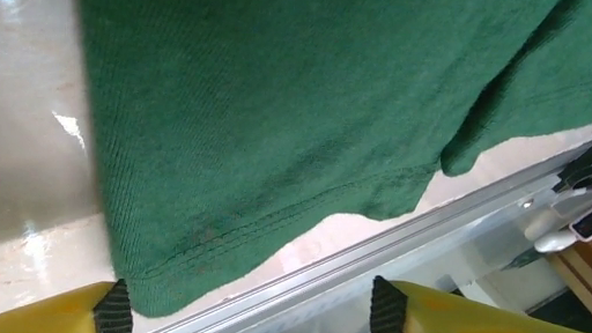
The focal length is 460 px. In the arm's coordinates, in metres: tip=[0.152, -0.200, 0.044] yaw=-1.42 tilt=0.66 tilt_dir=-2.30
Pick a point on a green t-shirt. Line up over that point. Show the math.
Green t-shirt: at (302, 22)
Spot straight below the gripper: (194, 192)
Offset right in the picture ≈ 0.029 m
Offset up in the picture ≈ 0.038 m
Picture right, in the arm's axes = (cos(yaw), sin(yaw)) = (cos(-1.42), sin(-1.42)) = (0.150, -0.989)
Picture up, in the arm's axes = (-sin(yaw), cos(yaw)) = (0.989, 0.150)
Move = offset right · picture right + offset up · picture up = 0.029 · (0.150, -0.989) + 0.038 · (0.989, 0.150) = (0.042, -0.023) m
Goal = tip + move = (0.152, -0.200) + (0.042, -0.023) = (0.194, -0.223) m
Distance to move = √(0.042² + (-0.023)²) = 0.048 m
Lined up before moving (within 0.02 m)? 0.048 ≥ 0.02, so no
